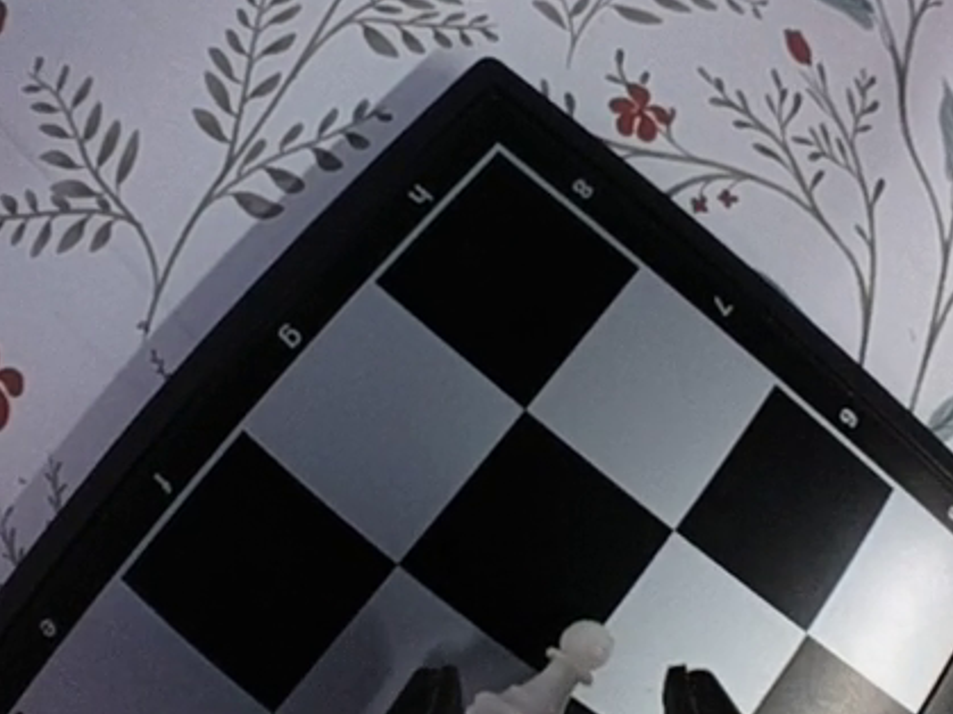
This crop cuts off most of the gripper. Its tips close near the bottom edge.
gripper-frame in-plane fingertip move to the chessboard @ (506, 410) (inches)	left 0.4, then up 0.8
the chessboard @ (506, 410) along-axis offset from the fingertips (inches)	1.6
